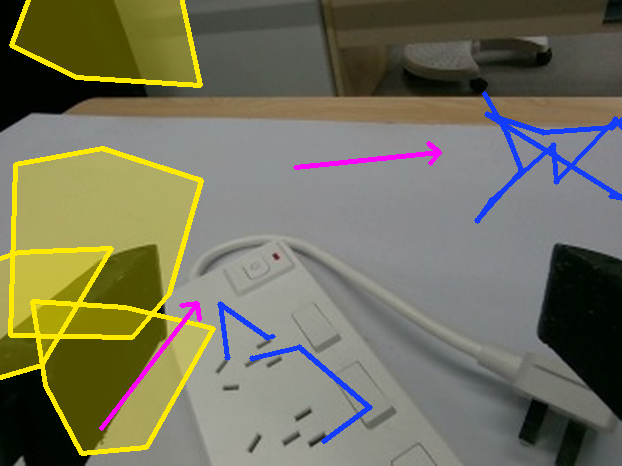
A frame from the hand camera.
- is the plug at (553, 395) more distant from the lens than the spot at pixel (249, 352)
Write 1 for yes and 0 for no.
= 0
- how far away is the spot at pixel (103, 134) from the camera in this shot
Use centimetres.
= 51.6
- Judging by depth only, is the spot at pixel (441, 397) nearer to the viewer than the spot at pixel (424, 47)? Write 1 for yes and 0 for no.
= 1
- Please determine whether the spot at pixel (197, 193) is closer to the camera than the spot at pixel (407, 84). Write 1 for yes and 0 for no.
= 1
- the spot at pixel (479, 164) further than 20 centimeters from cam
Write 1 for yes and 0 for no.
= 1
